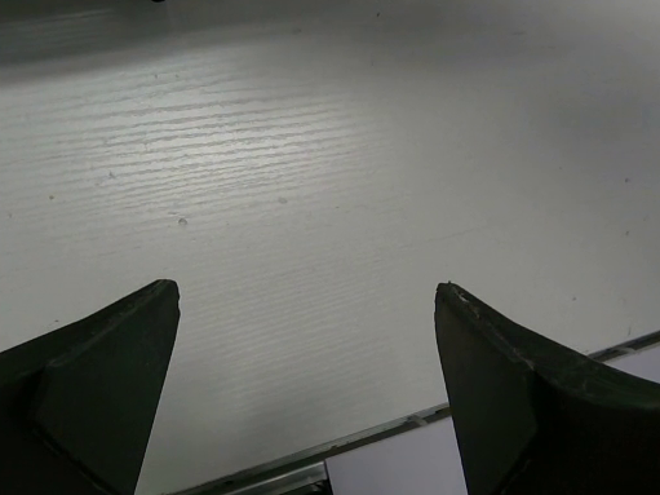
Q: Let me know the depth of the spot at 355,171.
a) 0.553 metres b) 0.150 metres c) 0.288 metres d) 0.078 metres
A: c) 0.288 metres
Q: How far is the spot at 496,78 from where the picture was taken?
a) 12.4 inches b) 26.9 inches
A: a) 12.4 inches
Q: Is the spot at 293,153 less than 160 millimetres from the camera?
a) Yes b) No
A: b) No
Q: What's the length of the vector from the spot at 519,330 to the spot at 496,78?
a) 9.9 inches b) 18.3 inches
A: a) 9.9 inches
